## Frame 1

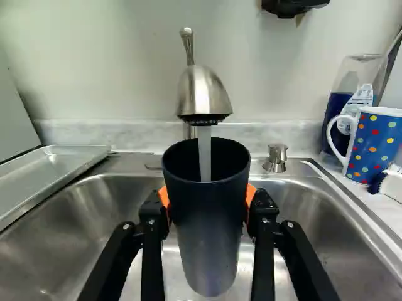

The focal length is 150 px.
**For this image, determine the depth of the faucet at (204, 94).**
Close to 12.2 centimeters.

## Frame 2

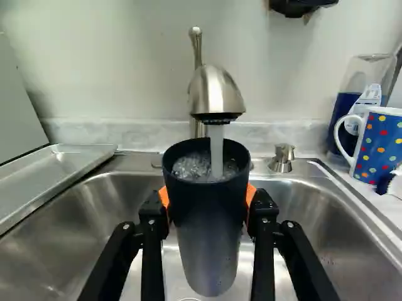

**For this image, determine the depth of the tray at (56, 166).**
It's 40.2 centimeters away.

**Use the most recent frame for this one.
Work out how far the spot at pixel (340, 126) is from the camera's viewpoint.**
33.7 centimeters or so.

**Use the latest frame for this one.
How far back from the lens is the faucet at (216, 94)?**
Somewhere near 12.3 centimeters.

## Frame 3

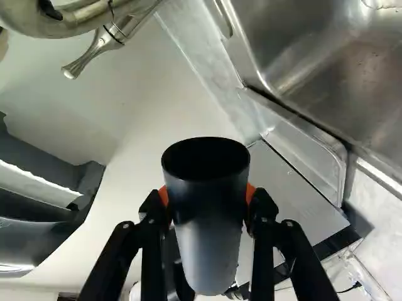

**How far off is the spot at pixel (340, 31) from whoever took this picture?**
Its depth is about 25.8 centimeters.

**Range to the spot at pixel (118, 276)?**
That's 9.7 centimeters.

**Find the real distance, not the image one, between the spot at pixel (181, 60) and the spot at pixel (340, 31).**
I'd say 33.4 centimeters.

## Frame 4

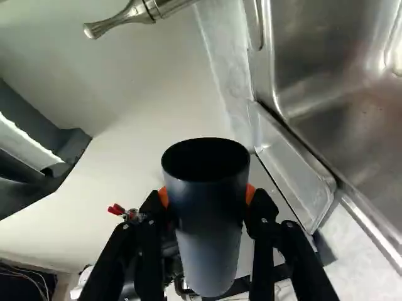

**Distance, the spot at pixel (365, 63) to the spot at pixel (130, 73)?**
I get 51.2 centimeters.

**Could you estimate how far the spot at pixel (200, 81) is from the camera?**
42.8 centimeters.

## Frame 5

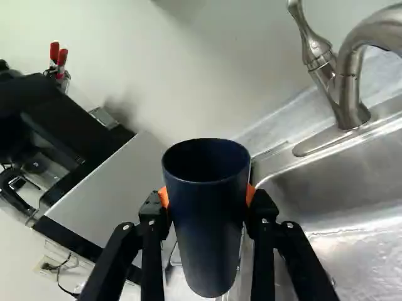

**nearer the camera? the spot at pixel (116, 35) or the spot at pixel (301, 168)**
Pretty sure it's the spot at pixel (301, 168).

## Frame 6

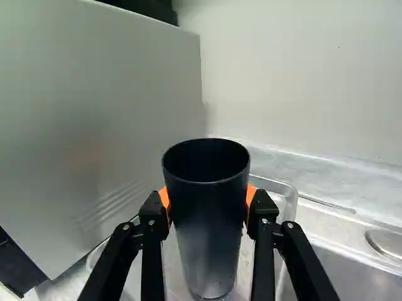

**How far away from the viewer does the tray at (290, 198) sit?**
It's roughly 31.7 centimeters from the lens.

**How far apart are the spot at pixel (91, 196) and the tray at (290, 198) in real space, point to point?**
Estimated: 35.0 centimeters.

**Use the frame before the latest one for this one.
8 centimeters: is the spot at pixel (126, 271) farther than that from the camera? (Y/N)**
Y.

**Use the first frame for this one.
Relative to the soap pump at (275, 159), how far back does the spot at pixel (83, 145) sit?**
Something like 11.5 centimeters.

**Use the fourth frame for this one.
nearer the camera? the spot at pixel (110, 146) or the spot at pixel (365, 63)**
Looks like the spot at pixel (365, 63).

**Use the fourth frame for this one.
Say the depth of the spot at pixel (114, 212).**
About 58.1 centimeters from the camera.

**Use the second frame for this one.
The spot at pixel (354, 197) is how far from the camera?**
Maybe 26.8 centimeters.

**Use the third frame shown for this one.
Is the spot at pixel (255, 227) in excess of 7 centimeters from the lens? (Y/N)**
Y.

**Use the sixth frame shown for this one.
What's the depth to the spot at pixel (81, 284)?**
The spot at pixel (81, 284) sits about 19.9 centimeters away.

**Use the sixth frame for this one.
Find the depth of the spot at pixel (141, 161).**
25.0 centimeters.

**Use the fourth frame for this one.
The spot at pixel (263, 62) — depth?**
Around 31.4 centimeters.

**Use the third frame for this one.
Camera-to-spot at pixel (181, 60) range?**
I'd say 39.1 centimeters.

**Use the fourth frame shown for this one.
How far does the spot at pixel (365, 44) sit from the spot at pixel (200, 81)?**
Straight line: 34.5 centimeters.

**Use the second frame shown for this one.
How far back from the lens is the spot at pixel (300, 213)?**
Approximately 30.2 centimeters.

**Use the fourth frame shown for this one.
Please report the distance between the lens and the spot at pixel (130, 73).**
It's 38.7 centimeters away.

